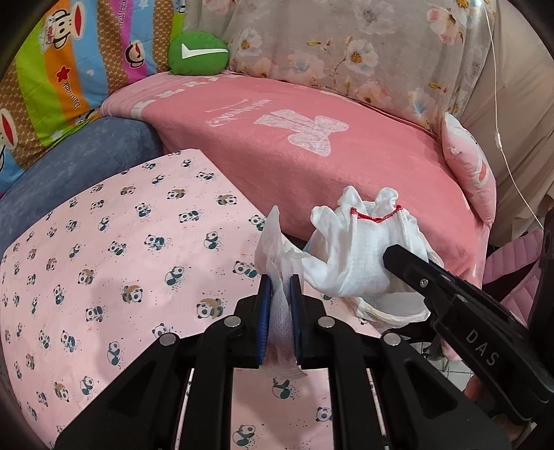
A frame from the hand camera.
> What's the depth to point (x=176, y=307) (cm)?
Maybe 23.3 centimeters.
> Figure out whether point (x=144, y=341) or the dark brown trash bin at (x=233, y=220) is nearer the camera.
This photo doesn't show any dark brown trash bin.
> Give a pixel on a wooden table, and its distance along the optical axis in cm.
I don't see a wooden table.
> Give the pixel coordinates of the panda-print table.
(x=114, y=256)
